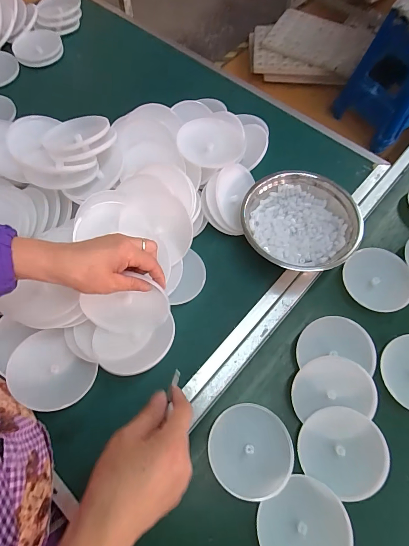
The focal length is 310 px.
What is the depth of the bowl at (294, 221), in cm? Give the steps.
Edges: (241, 221), (363, 221)
True size ~ 21.0 cm
Apparent size = 363 - 241 = 122 px
Distance from the camera = focal length * true size / apparent size = 310 * 21.0 / 122 = 53.4 cm
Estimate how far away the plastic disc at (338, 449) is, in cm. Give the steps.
Edges: (343, 407), (343, 502)
True size ~ 12.7 cm
Apparent size = 502 - 407 = 95 px
Distance from the camera = focal length * true size / apparent size = 310 * 12.7 / 95 = 41.4 cm
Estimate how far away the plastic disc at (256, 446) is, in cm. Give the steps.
Edges: (250, 403), (251, 502)
True size ~ 13.4 cm
Apparent size = sqrt((251 - 250)**2 + (502 - 403)**2) = 99 px
Distance from the camera = focal length * true size / apparent size = 310 * 13.4 / 99 = 42.0 cm
